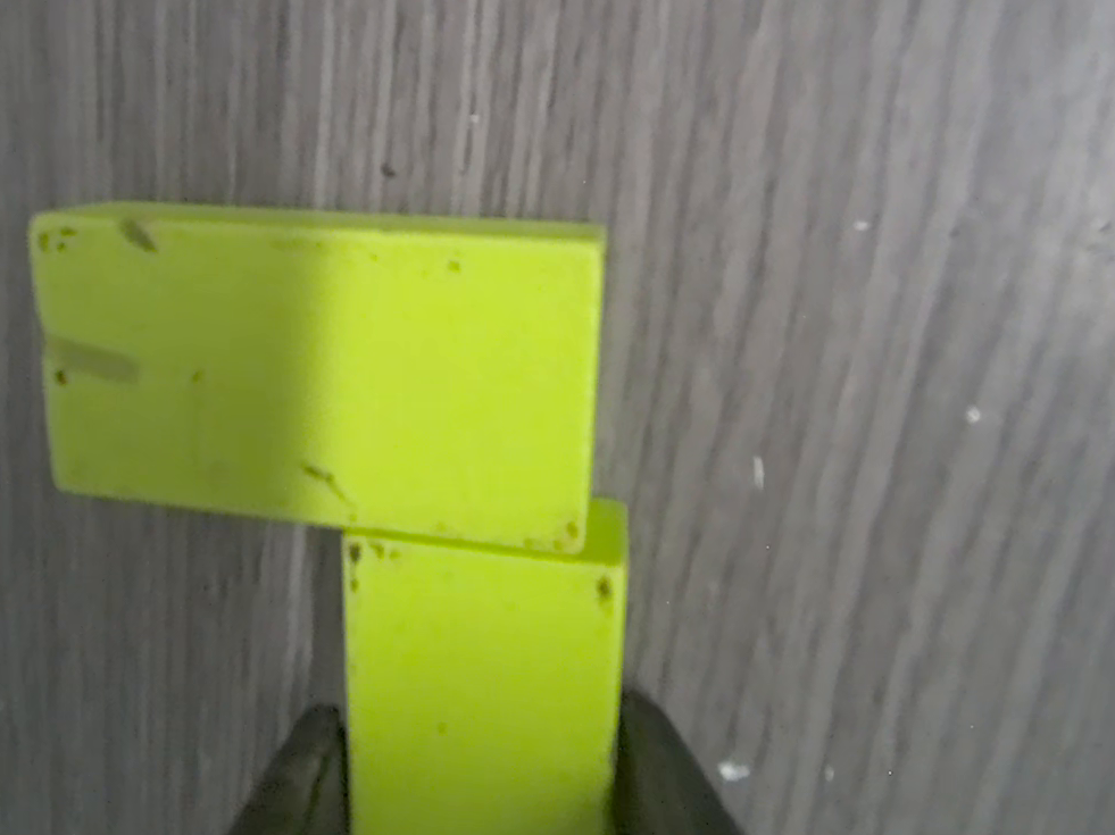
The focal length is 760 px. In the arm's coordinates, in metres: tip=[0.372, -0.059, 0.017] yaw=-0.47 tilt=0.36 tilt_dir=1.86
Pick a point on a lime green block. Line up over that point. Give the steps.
Lime green block: at (479, 635)
Going straight down, the gripper lands at: (470, 752)
Error right in the picture ≈ 0.003 m
Error up in the picture ≈ 0.023 m
Picture right, in the arm's axes = (cos(yaw), sin(yaw)) = (cos(-0.47), sin(-0.47)) = (0.892, -0.453)
Picture up, in the arm's axes = (-sin(yaw), cos(yaw)) = (0.453, 0.892)
Move = error right × picture right + error up × picture up = 0.003 × (0.892, -0.453) + 0.023 × (0.453, 0.892) = (0.013, 0.019) m
Goal = tip + move = (0.372, -0.059) + (0.013, 0.019) = (0.385, -0.040) m
Length of the move = √(0.013² + 0.019²) = 0.023 m
Already lined up (within 0.02 m)? 0.023 ≥ 0.02, so no
